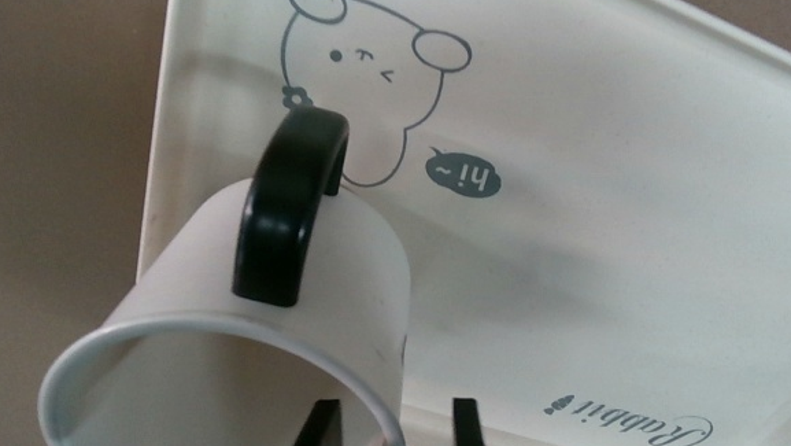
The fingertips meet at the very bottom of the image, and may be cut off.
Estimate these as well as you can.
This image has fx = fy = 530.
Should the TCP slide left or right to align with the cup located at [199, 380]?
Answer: Left, I think.
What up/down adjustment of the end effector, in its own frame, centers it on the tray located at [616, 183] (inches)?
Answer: The gripper's vertical error to the tray located at [616, 183], expressed in its own frame, is 3.0 inches up.
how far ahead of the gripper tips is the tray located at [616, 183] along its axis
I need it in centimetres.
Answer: 3.7 centimetres more.
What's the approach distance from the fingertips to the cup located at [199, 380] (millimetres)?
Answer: About 26 millimetres along the axis.
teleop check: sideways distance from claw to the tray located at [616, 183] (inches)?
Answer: Roughly 3.1 inches right for the tray located at [616, 183].
